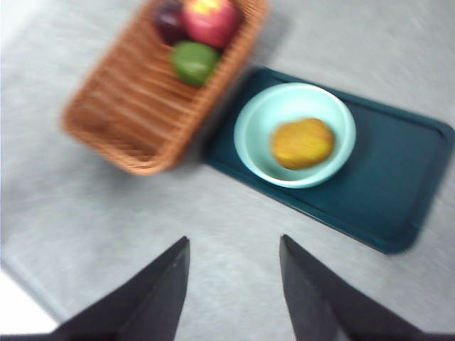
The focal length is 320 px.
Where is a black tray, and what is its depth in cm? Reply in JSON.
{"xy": [377, 200], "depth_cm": 34.7}
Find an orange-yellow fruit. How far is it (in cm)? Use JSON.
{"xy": [303, 142], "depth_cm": 34.5}
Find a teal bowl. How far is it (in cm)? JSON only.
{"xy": [289, 102], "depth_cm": 38.0}
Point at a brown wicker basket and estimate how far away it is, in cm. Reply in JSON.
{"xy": [133, 111], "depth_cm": 48.2}
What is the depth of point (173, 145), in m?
0.373
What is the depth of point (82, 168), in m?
0.475
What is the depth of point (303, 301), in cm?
9.2
